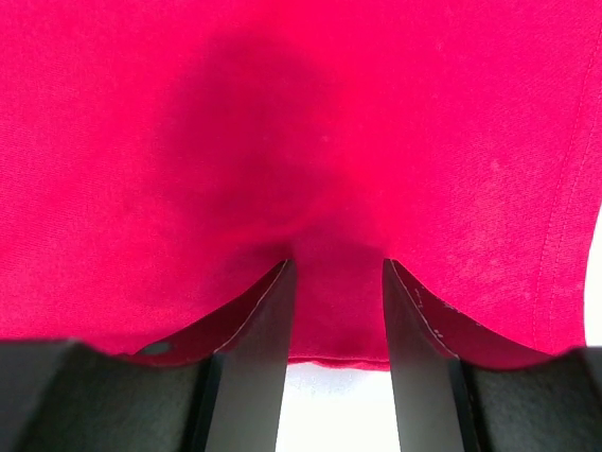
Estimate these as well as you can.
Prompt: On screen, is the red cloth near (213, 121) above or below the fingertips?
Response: Above.

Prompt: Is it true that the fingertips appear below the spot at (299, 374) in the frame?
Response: No.

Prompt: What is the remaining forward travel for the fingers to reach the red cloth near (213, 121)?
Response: 1.3 in.

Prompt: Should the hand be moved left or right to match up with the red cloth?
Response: Left.

